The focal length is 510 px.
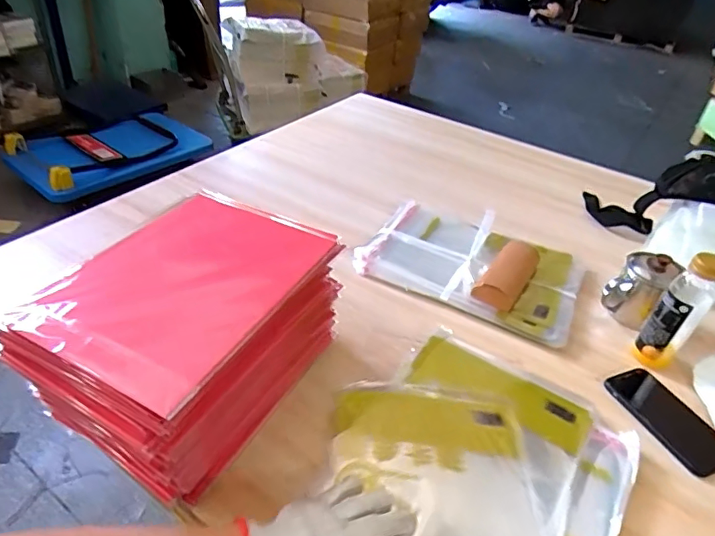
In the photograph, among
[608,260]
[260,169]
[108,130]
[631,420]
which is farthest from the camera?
[108,130]

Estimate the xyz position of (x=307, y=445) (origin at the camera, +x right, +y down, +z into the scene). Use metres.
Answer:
(-0.058, 0.205, 0.586)

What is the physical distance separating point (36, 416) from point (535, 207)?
1.672 meters

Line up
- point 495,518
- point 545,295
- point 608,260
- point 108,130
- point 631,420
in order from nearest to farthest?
1. point 495,518
2. point 631,420
3. point 545,295
4. point 608,260
5. point 108,130

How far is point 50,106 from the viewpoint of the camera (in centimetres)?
236.8

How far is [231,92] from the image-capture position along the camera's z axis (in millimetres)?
2610

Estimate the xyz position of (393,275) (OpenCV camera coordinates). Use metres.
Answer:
(0.058, 0.011, 0.836)

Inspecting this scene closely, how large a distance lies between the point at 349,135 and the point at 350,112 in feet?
0.428

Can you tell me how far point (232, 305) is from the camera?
497 millimetres

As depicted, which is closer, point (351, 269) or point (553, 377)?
point (553, 377)

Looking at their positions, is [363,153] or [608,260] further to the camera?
[363,153]

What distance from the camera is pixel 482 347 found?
2.382ft

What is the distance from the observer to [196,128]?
2.595 m

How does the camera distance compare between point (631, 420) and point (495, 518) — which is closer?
point (495, 518)

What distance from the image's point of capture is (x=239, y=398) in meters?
0.516

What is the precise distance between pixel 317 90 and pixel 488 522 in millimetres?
2404

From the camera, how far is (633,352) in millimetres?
752

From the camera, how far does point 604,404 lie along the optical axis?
2.188ft

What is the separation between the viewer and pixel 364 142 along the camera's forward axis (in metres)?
1.186

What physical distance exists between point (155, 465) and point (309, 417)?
216mm

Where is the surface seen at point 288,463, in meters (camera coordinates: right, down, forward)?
(-0.078, 0.220, 0.567)

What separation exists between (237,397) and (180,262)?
16.3 centimetres

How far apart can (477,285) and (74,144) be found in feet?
6.726
